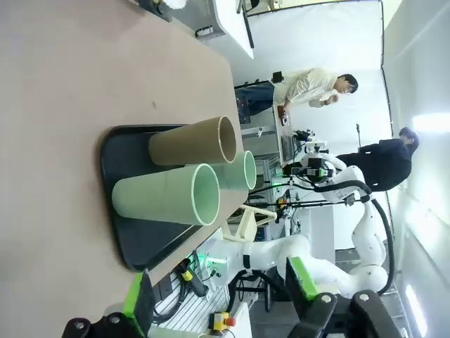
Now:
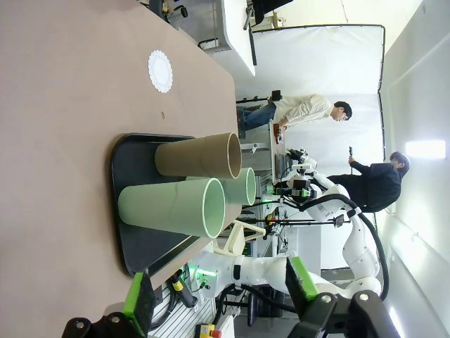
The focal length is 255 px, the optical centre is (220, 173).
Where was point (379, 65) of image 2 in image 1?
[380, 39]
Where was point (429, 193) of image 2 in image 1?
[440, 168]
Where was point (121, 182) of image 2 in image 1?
[113, 176]
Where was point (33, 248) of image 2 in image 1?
[27, 248]
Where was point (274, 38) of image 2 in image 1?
[271, 20]
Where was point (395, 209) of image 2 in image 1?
[407, 185]
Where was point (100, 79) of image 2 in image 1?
[84, 76]
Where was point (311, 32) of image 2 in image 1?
[308, 11]
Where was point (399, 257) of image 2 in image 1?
[413, 234]
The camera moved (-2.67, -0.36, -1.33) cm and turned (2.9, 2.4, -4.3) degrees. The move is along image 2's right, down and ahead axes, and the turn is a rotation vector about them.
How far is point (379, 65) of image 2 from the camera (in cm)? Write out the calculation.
Same point in image 1: (380, 39)
Lens distortion: too large to triangulate
Depth ~ 250.8 cm
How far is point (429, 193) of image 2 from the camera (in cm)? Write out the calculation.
Same point in image 1: (440, 168)
Lens distortion: too large to triangulate
Depth ~ 238.6 cm
